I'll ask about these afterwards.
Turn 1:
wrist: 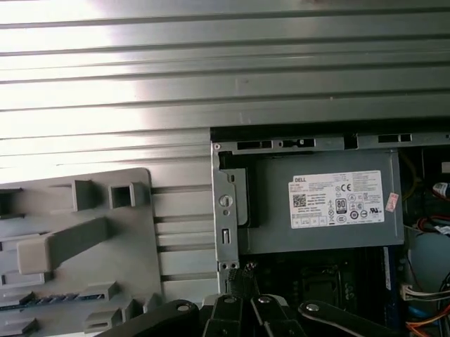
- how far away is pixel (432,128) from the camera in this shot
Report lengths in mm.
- about 219 mm
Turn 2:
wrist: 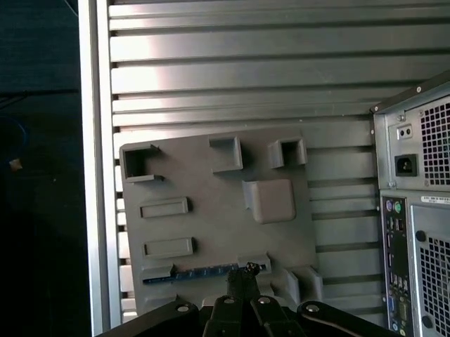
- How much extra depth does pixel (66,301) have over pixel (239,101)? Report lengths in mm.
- about 777 mm
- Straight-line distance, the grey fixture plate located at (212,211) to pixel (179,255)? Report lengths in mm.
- about 61 mm
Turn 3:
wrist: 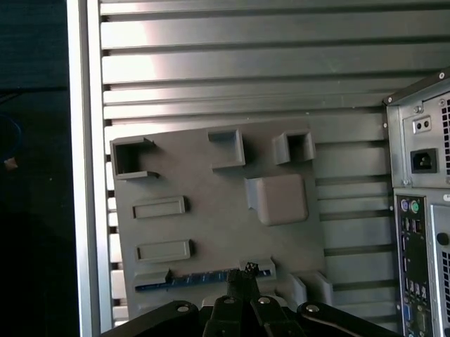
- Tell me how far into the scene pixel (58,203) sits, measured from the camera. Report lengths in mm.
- about 1105 mm
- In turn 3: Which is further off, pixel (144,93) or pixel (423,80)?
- pixel (144,93)
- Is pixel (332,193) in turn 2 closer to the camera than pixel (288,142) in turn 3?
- no
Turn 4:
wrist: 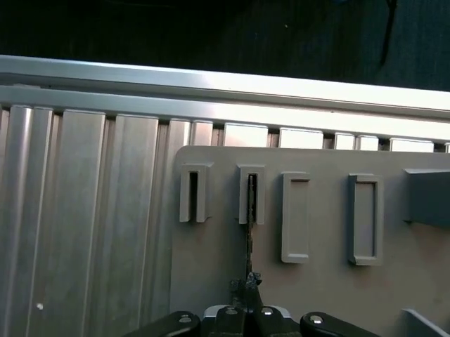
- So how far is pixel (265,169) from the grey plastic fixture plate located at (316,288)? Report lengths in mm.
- about 89 mm
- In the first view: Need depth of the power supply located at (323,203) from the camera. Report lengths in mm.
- about 225 mm
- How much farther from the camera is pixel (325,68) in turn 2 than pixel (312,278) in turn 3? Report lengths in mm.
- 50 mm
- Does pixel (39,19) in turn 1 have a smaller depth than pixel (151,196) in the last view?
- no
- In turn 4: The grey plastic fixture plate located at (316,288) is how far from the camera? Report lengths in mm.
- about 190 mm
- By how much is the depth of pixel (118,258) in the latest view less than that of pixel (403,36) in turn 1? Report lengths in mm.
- 190 mm
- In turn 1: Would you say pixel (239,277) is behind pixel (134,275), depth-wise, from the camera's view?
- no
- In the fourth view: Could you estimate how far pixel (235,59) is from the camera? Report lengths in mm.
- about 991 mm
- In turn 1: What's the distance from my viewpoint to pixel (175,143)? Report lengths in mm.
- about 381 mm
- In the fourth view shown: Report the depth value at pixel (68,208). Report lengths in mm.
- about 199 mm
